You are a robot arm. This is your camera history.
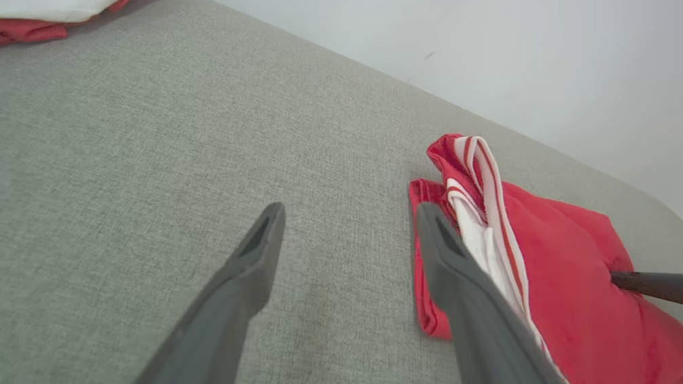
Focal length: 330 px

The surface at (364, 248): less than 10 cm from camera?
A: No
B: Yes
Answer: A: No
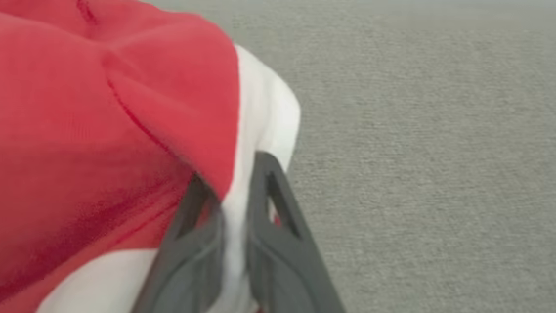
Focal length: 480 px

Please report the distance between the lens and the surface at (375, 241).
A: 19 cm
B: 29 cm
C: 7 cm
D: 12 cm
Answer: A: 19 cm
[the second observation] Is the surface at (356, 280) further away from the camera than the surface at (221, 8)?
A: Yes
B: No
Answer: B: No
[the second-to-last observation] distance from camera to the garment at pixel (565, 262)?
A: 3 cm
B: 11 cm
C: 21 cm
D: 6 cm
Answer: C: 21 cm
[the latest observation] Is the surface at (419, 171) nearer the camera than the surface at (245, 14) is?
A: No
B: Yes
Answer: B: Yes
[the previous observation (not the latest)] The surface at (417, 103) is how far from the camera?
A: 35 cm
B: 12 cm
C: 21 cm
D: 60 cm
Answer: A: 35 cm
